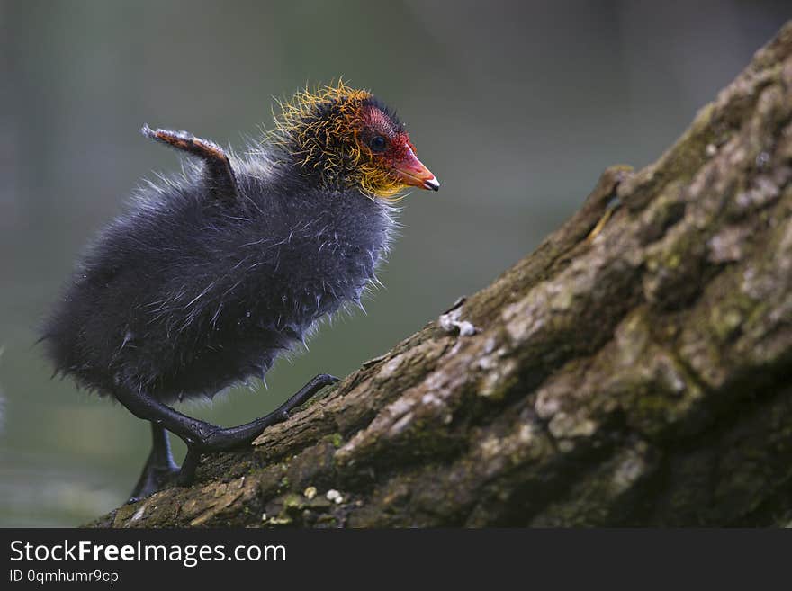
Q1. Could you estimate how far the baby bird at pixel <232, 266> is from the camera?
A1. 26.4 cm.

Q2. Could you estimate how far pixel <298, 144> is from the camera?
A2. 28.2 cm.

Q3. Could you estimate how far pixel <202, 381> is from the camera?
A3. 28.4 cm.

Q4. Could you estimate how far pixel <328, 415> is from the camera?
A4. 23.7 cm.

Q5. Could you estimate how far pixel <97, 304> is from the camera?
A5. 27.1 cm.

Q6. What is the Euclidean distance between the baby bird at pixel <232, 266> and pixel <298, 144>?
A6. About 3.7 cm, straight-line.

